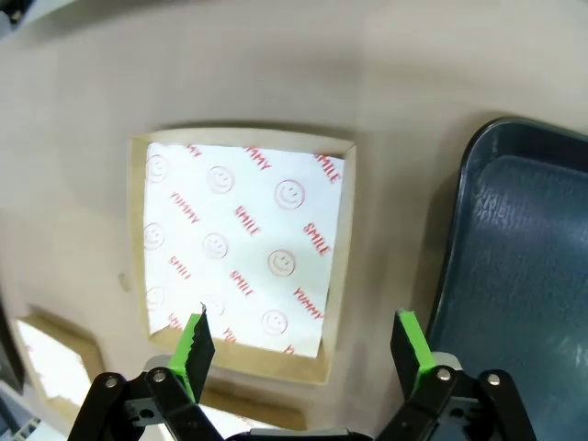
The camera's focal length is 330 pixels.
### Distance of the spot at pixel 50,178 from the lens?
I'd estimate 230 mm.

### Straight-line distance, the spot at pixel 27,374 to the spot at pixel 264,413?
It comes to 410 mm.

### Seen from the camera, which is farther off, the spot at pixel 27,374 or the spot at pixel 248,257?
The spot at pixel 27,374 is farther.

